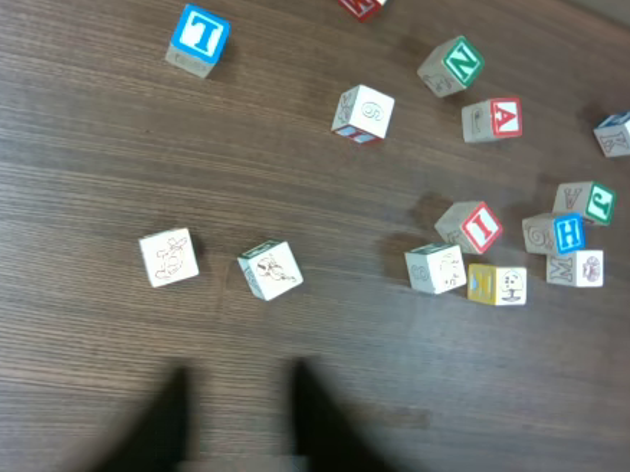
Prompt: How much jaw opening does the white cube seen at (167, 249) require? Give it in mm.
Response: about 29mm

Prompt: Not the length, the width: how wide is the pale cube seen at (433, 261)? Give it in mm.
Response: about 38mm

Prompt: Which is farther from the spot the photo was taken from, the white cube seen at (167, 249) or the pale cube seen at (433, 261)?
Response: the pale cube

